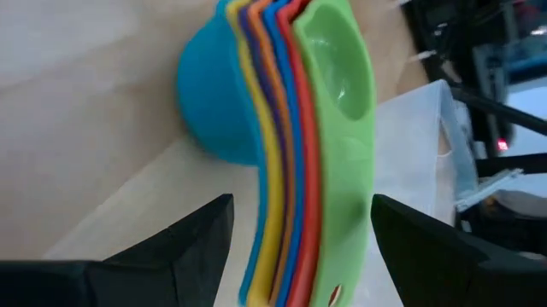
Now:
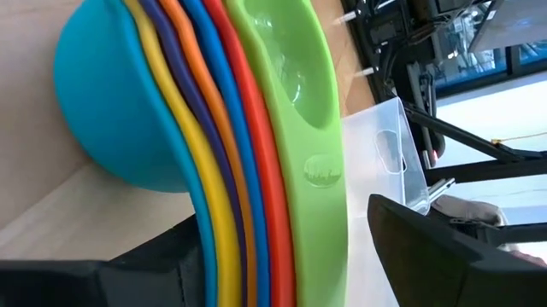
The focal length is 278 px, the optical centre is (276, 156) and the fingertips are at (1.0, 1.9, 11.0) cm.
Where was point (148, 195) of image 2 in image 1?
[226, 166]
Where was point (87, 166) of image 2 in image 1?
[185, 136]
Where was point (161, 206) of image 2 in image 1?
[236, 176]
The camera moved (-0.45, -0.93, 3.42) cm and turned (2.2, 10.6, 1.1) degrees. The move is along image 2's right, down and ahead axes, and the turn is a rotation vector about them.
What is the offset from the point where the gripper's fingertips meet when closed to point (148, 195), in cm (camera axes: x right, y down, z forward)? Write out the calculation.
In image 1: (226, 166)
Lens distortion: small
Corrected for the turn = (226, 166) rotated by (-2.2, -10.6, -1.1) degrees = (171, 179)
Shift in x = 171 - 148 = 23 px
Pixels from centre = 171 - 276 = -105 px
Depth = (focal length · move right - pixels from centre · move ahead) / shift = (278 · (-0.45) - (-105) · 3.42) / 23 = (-125.1 - (-359.1)) / 23 = 234 / 23 = 10.2 cm
Right of the camera = (x - centre x) · depth / focal length = (148 - 276) · 10.2 / 278 = -4.7 cm
Down from the camera = (y - centre y) · depth / focal length = (195 - 156) · 10.2 / 278 = 1.4 cm
From the fingertips = (right, down, depth) - fingertips = (-4.7, 1.4, 10.2) - (1.0, 1.9, 11.0) = (-5.7, -0.5, -0.8) cm
Between the fingers? no
